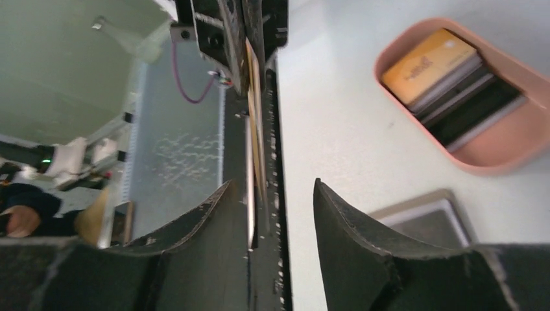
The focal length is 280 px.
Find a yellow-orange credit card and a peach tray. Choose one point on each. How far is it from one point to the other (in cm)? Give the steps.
Yellow-orange credit card: at (442, 52), depth ≈ 30.9 cm
Peach tray: at (514, 139), depth ≈ 27.4 cm
Offset in the image plane ≈ 11.2 cm
Depth offset = 30.9 - 27.4 = 3.5 cm
Straight-line distance = sqrt(offset in the image plane^2 + depth offset^2) = sqrt(11.2^2 + 3.5^2) = 11.7 cm
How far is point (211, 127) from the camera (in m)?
0.57
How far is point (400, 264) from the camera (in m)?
0.05
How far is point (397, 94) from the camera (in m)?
0.33
